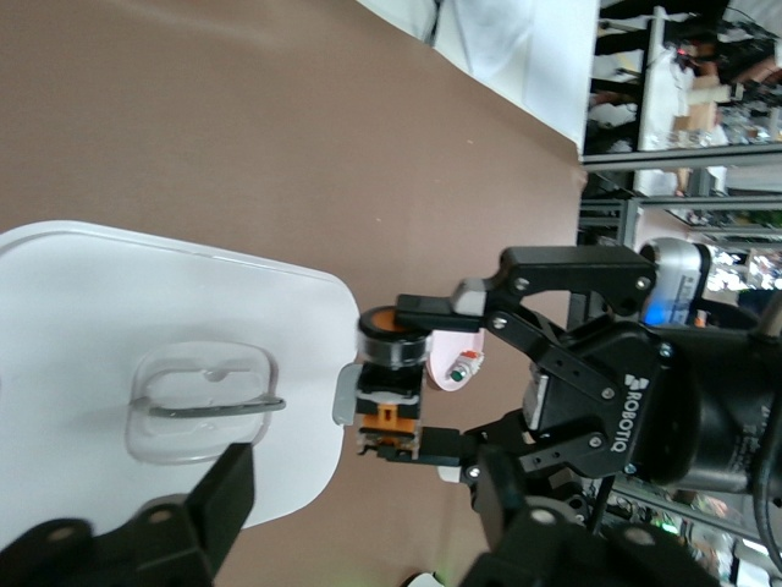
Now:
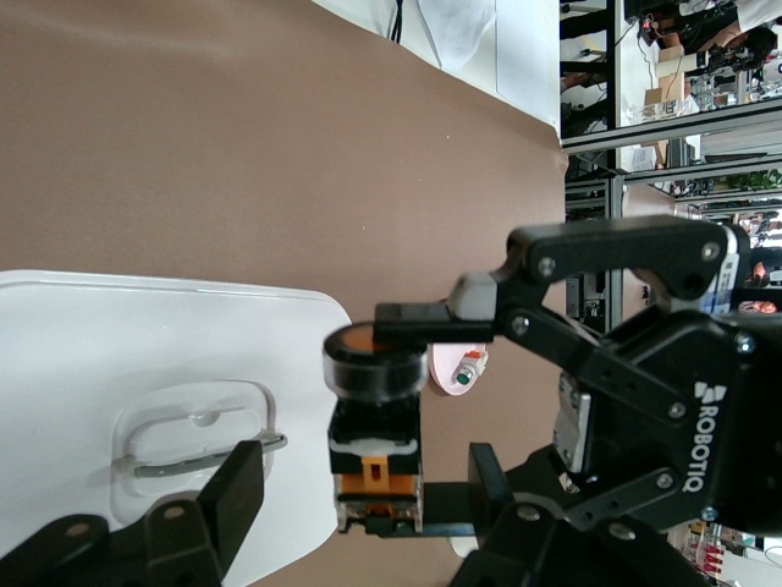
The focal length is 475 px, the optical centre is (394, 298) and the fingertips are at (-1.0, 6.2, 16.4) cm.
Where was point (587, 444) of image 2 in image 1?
[543, 410]
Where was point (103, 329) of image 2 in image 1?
[134, 282]
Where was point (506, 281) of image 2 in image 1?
[493, 290]
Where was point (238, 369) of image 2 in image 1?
[249, 335]
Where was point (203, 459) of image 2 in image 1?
[210, 408]
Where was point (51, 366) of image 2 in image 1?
[87, 309]
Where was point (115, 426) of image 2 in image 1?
[136, 370]
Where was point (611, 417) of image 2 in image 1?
[562, 393]
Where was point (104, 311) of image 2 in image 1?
[137, 266]
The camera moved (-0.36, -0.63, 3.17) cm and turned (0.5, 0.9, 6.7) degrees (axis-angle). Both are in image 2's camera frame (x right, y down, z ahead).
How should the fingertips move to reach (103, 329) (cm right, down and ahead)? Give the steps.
In image 1: (134, 282)
Lens distortion: small, but there's too little parallax to triangulate reliably
Estimated depth ≈ 28.5 cm
Right of the camera ≈ -17.7 cm
Down from the camera ≈ 1.9 cm
Offset = (right, down, depth) - fingertips = (-17.7, 1.9, 28.5) - (-1.0, 6.2, 16.4) = (-16.7, -4.3, 12.1) cm
Would closing now pinch that exact spot? no
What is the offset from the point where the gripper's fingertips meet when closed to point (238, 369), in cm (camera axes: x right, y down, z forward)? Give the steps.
In image 1: (249, 335)
Lens distortion: small, but there's too little parallax to triangulate reliably
Estimated depth ≈ 36.2 cm
Right of the camera = (x - centre x) · depth / focal length = (238 - 394) · 36.2 / 475 = -11.9 cm
Down from the camera = (y - centre y) · depth / focal length = (369 - 298) · 36.2 / 475 = 5.4 cm
Offset = (right, down, depth) - fingertips = (-11.9, 5.4, 36.2) - (-1.0, 6.2, 16.4) = (-10.9, -0.8, 19.8) cm
Would closing now pinch that exact spot? no
